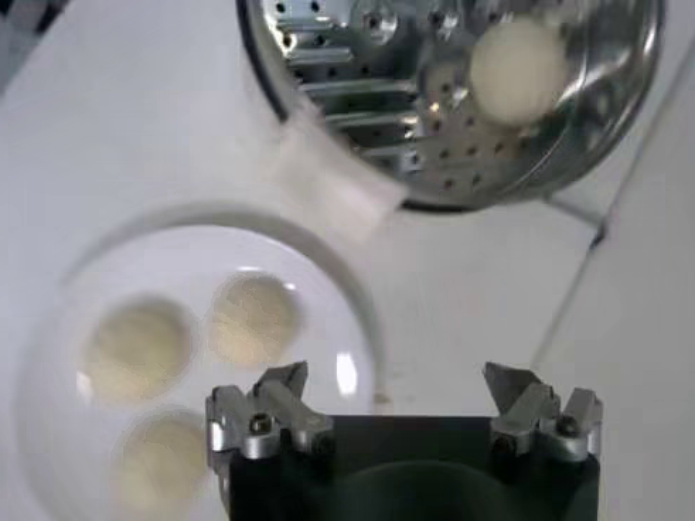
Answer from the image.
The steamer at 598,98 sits 329 millimetres from the camera.
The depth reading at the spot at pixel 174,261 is 438 millimetres.
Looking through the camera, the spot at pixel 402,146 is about 339 millimetres away.
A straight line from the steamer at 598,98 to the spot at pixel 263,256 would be 307 millimetres long.
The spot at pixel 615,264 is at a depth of 568 millimetres.
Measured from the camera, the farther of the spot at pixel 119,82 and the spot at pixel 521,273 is the spot at pixel 521,273.
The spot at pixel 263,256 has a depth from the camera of 448 millimetres.
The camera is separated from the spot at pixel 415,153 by 341 millimetres.
